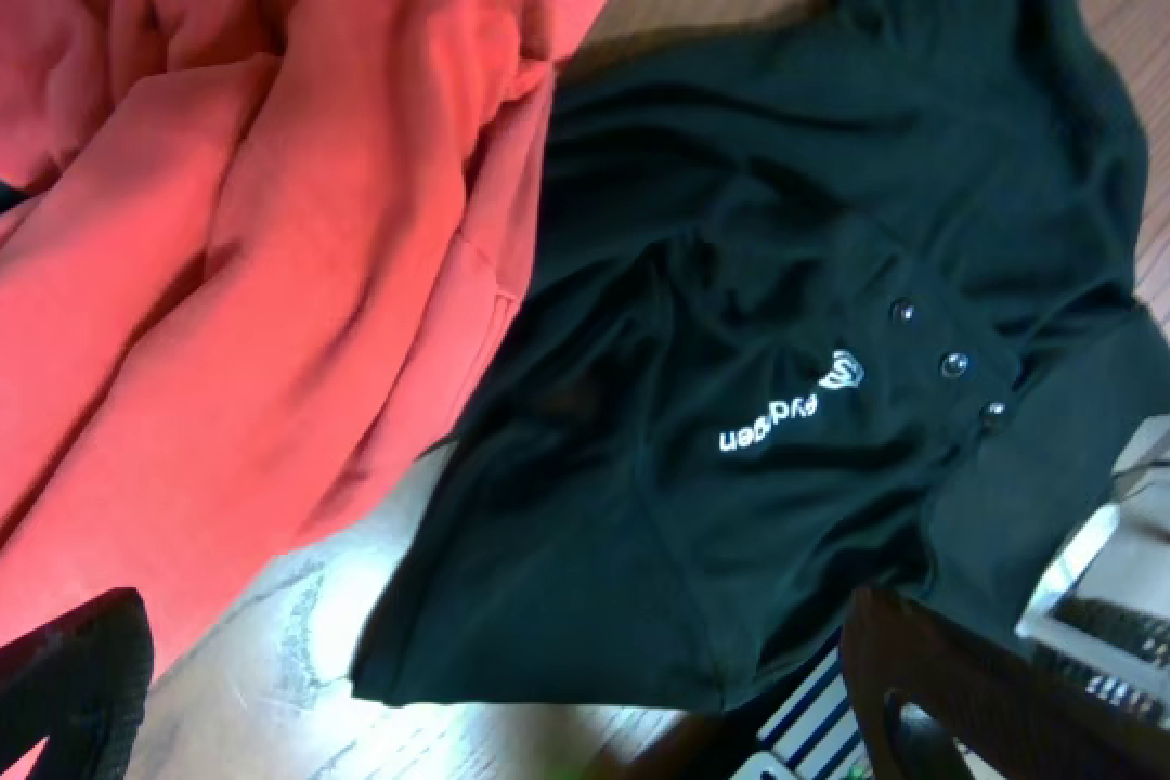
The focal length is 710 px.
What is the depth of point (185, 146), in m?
0.23
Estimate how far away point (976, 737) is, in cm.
6.9
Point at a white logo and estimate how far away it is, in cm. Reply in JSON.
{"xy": [846, 378], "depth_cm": 31.3}
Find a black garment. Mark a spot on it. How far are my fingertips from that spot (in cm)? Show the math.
Where the fingertips would meet: pixel (488, 645), depth ≈ 9.5 cm
Black garment: pixel (846, 185), depth ≈ 29.3 cm
Ahead = object depth − fingertip depth = 29.3 − 9.5 = 19.8 cm
Right of the fingertips ≈ 15.0 cm
Down from the fingertips ≈ -12.0 cm
Straight-line distance = √(ahead² + right² + down²) = √(19.8² + 15.0² + (-12.0)²) = 27.6 cm
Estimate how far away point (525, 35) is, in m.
0.26
